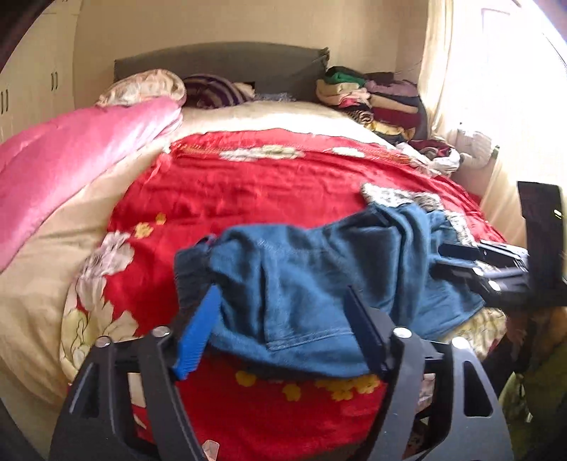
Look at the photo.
The range offset of the grey headboard near <226, 62> beyond the red floral blanket near <270, 187> is 110 cm.
Taking depth into account, the red floral blanket near <270, 187> and the grey headboard near <226, 62> are 190 cm apart.
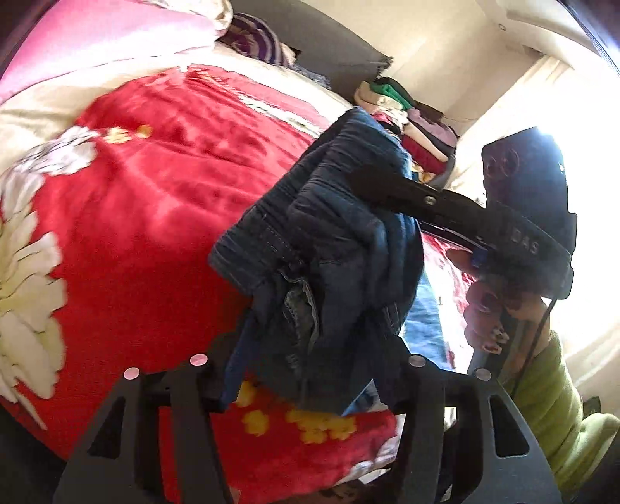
The range offset of the point at <492, 364> beyond the point at <227, 339> is 4 cm.
Taking depth into account, the point at <492, 364> and the red floral blanket near <147, 201> are 29 cm apart.
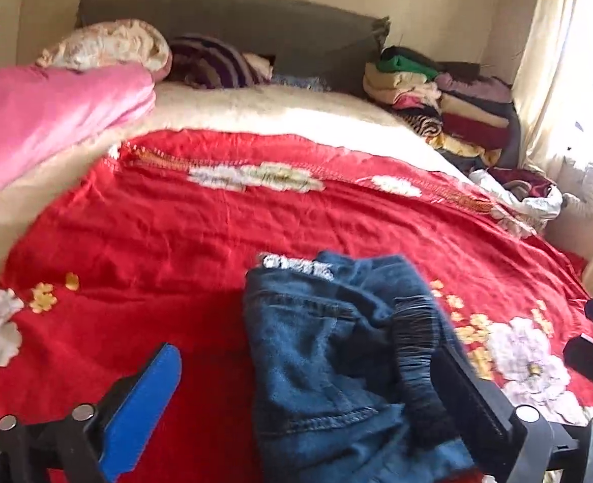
The range offset of the headboard near <217, 17> beyond the point at <499, 295> is 120 cm.
Taking depth into account, the headboard near <217, 17> and the blue denim pants near <338, 383> are 210 cm apart.
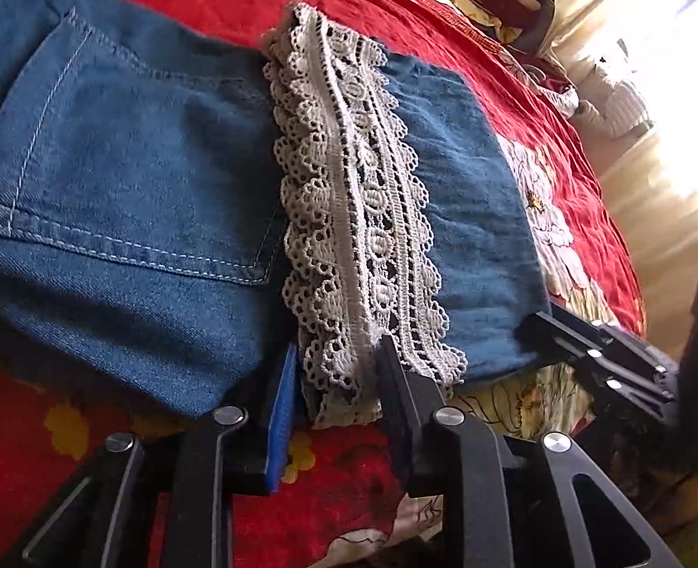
The range offset of the point at <615, 280> beyond the point at <496, 389> is 18 cm.
Taking depth into account, the point at <431, 443> and the point at <274, 435> are 4 cm apart.
